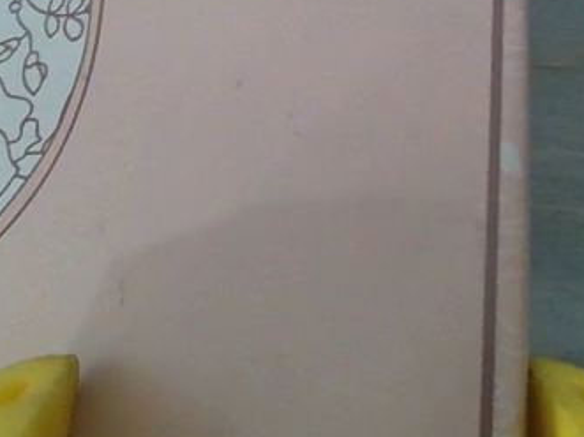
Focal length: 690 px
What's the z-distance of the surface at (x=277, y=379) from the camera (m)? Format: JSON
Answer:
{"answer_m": 0.088}
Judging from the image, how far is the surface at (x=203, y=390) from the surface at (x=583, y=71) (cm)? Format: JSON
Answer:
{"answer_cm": 13.1}
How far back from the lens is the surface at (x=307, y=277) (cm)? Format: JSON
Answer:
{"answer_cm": 9.0}
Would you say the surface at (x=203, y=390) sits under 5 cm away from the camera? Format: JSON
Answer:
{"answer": false}
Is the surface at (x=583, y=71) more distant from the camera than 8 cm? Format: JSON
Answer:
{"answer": true}
